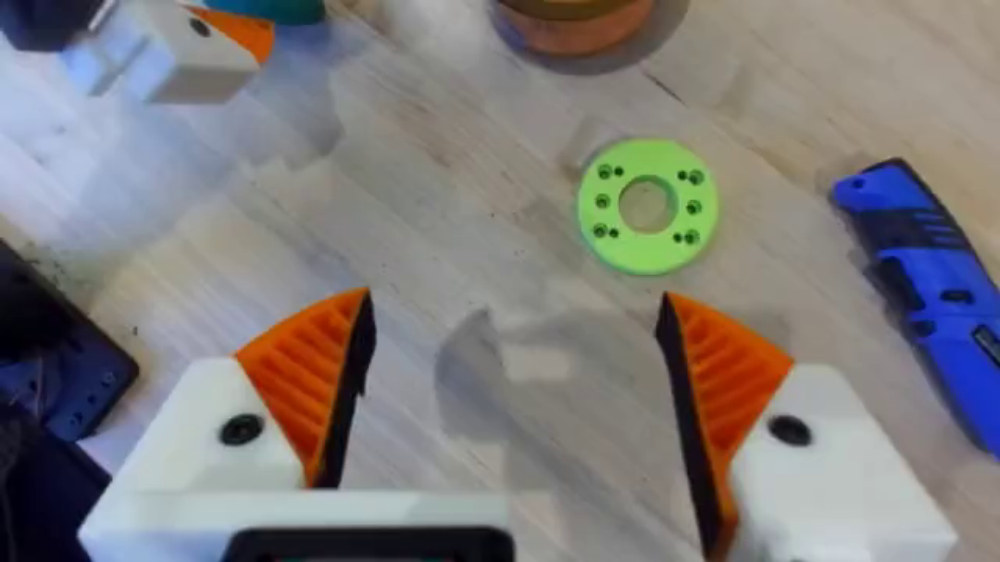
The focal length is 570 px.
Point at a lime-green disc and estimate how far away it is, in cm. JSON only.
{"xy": [647, 206], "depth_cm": 38.1}
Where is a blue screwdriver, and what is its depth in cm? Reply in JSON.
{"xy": [922, 289], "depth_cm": 33.8}
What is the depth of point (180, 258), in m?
0.409
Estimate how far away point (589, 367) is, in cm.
38.2
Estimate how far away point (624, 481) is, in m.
0.375
